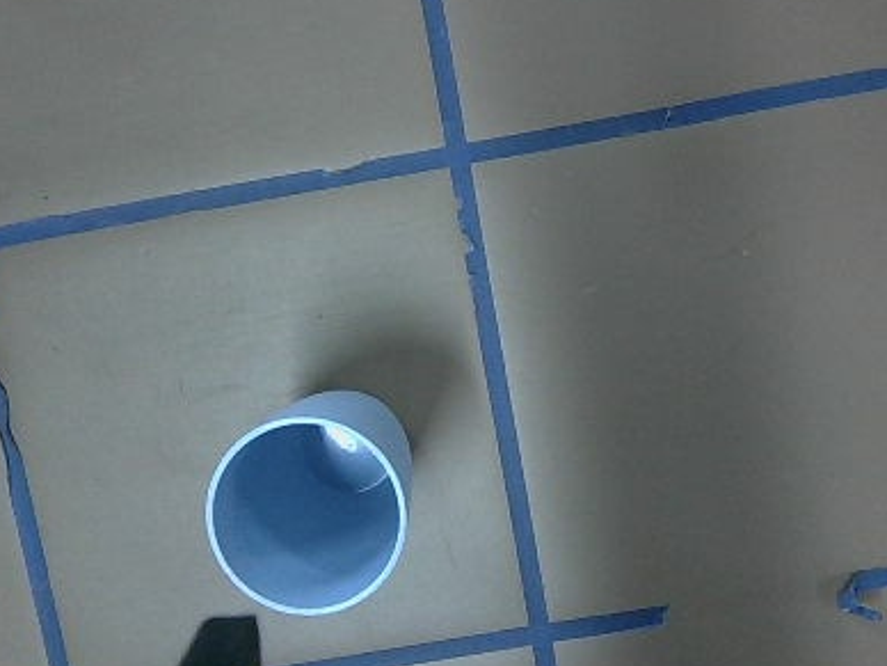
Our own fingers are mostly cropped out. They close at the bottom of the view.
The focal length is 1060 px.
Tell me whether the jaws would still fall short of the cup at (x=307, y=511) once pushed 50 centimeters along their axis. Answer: no
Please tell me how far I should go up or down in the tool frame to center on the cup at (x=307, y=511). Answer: down 9.5 centimeters
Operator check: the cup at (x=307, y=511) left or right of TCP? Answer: left
